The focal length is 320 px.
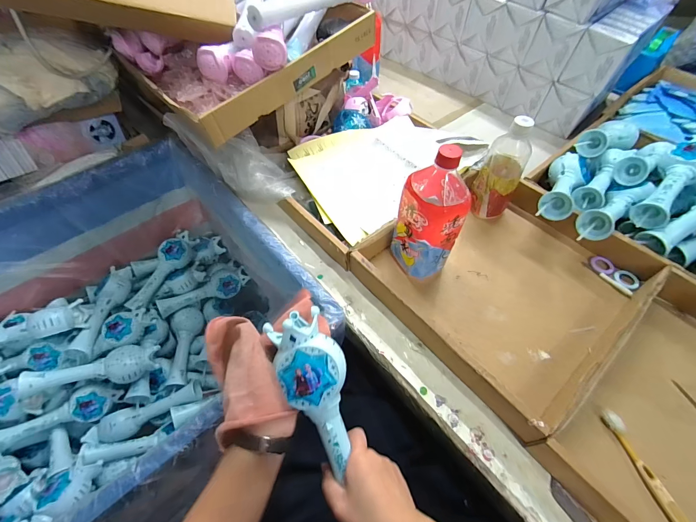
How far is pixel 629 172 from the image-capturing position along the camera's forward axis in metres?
0.575

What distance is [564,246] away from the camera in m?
0.590

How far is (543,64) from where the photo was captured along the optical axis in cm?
72.5

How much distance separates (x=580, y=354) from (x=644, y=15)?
28.65 inches

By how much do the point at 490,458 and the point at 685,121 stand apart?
866mm

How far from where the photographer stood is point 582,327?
490 millimetres

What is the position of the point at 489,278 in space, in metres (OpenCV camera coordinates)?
(0.240, 0.029, 0.546)

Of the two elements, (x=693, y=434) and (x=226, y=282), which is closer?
(x=693, y=434)

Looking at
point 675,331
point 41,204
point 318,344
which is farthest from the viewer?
point 41,204

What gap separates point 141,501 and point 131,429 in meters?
0.397

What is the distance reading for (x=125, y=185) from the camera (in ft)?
2.377

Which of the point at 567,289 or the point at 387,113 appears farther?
the point at 387,113

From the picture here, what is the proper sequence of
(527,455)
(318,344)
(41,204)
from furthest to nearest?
1. (41,204)
2. (527,455)
3. (318,344)

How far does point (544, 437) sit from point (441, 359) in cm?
14.4

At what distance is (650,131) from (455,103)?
0.437 m

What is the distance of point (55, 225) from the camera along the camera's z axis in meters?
0.684

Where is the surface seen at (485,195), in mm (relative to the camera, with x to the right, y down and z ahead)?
(253, -120, 594)

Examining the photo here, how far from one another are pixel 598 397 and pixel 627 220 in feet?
1.062

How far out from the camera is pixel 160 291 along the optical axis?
0.829 meters

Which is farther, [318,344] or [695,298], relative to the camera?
[695,298]

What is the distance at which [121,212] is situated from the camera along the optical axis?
0.757 meters

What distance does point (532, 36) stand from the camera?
2.332ft

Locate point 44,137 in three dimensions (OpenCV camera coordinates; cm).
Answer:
(-63.9, -25.9, 68.0)
